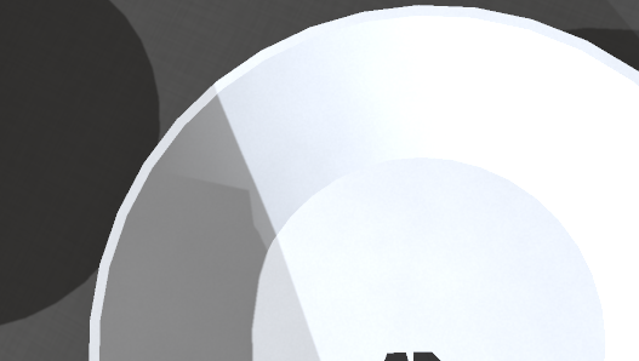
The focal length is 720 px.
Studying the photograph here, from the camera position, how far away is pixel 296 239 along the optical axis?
209mm

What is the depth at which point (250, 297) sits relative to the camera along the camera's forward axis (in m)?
0.209

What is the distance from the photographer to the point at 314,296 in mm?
205

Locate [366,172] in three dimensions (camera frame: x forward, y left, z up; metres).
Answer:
(0.208, -0.014, 0.002)

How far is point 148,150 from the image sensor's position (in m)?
0.228

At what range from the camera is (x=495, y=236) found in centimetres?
19.7

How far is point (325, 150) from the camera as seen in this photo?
8.20 inches

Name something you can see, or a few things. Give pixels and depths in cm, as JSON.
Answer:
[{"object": "plate", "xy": [445, 246], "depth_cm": 20.0}]

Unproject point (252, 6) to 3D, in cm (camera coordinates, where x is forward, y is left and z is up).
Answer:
(23.0, 2.1, 5.6)

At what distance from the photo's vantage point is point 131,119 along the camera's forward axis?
232 millimetres

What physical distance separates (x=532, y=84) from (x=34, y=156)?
0.516 feet

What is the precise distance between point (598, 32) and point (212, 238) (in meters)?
0.127

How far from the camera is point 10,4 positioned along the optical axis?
0.817 ft
